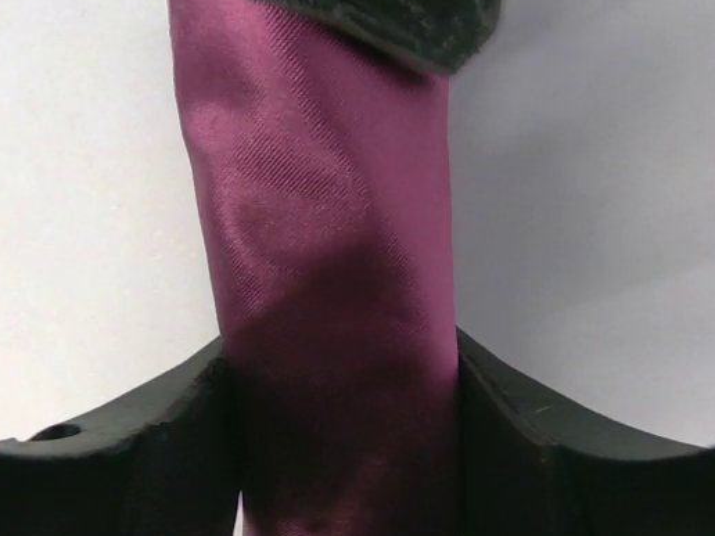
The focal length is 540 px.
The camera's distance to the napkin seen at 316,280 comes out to 4.0 inches.
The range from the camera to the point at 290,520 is 4.4 inches.
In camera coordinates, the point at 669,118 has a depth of 5.9 inches.
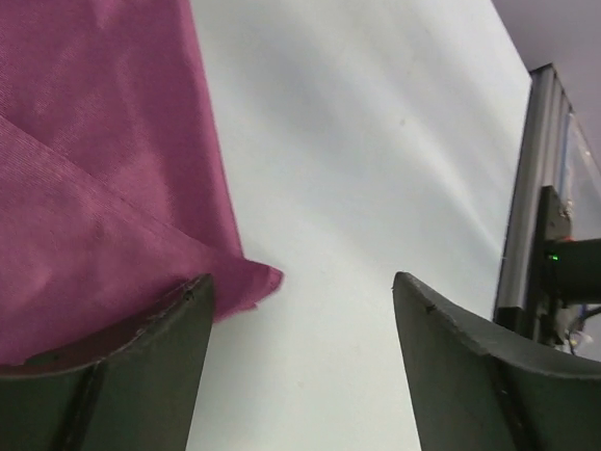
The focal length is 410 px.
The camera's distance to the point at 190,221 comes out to 6.5 inches.
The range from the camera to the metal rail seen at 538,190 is 16.9 inches.
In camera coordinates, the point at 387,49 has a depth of 11.4 inches.
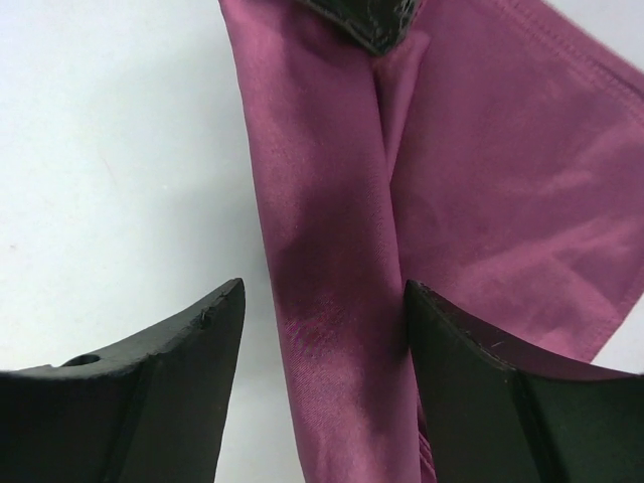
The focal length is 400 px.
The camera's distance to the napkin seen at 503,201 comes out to 6.8 inches.
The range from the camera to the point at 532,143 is 6.6 inches.
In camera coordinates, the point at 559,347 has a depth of 7.5 inches.
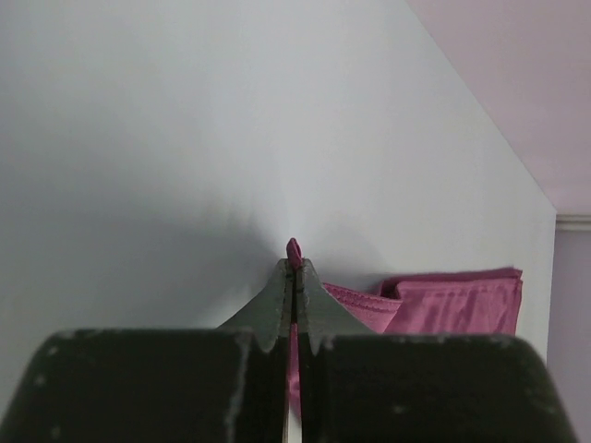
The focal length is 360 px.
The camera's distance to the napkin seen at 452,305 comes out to 12.0 inches.
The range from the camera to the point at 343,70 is 7.1 inches.
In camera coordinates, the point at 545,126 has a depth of 14.5 inches.
